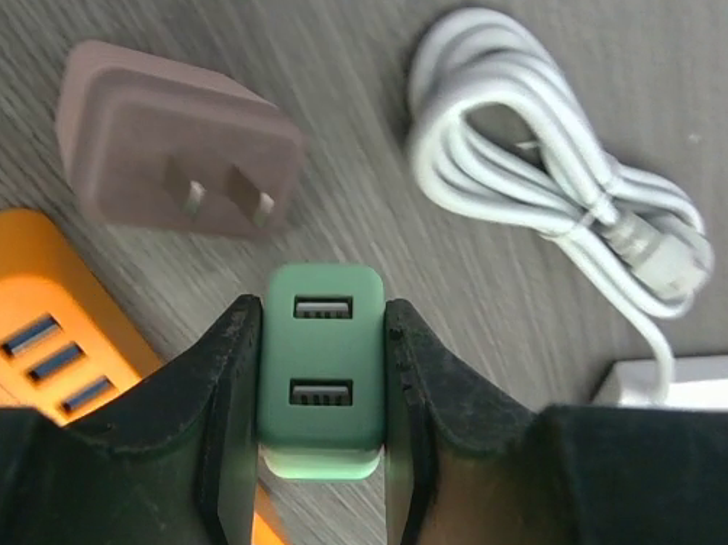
Operator: Viewing this photo on a small screen that starts at the top and scrolls down, which of the brown plug or the green cube adapter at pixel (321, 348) comes into view first?
Robot: the brown plug
Operator: If the brown plug were moved halfway toward the green cube adapter, would it then be left of the green cube adapter in the camera's view?
Robot: yes
Operator: Which side of the frame, right or left, would you cut away to lose the green cube adapter while keeping the brown plug?
Robot: right
Operator: Reading the image from its top edge downward, does the brown plug come before the green cube adapter?
Robot: yes
